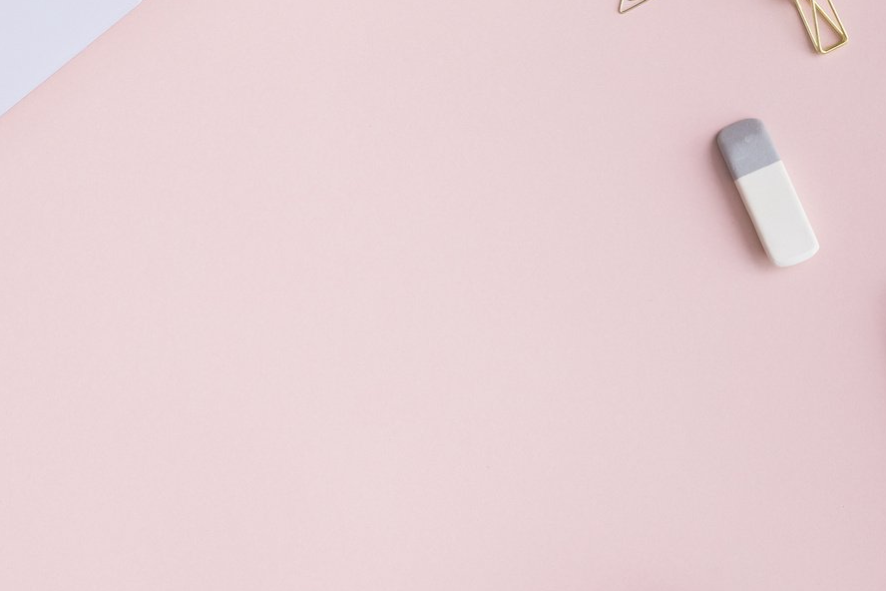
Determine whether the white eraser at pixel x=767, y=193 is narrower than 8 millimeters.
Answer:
No
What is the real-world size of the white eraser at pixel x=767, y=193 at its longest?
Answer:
About 0.058 meters.
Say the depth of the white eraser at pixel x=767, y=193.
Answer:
It's 0.657 meters away.
